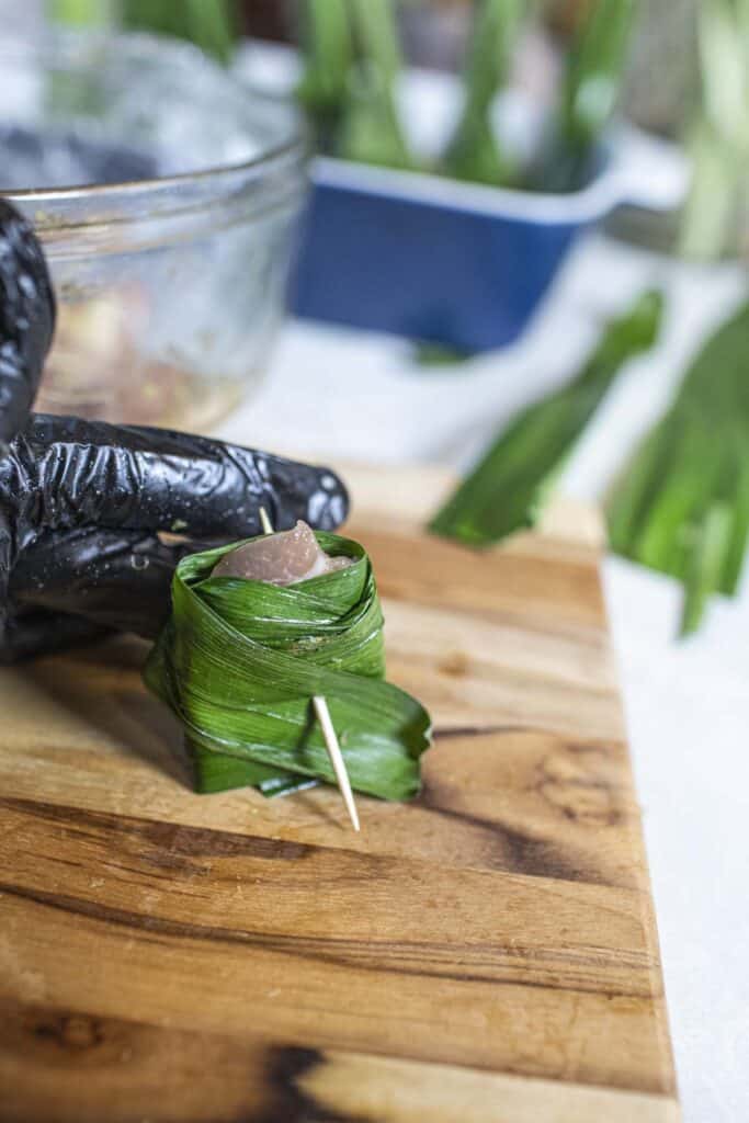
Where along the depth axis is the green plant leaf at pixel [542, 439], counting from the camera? 46.4 centimeters
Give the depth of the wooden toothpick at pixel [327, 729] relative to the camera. 30.6 centimeters
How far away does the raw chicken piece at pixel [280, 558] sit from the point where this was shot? 30.3 centimeters
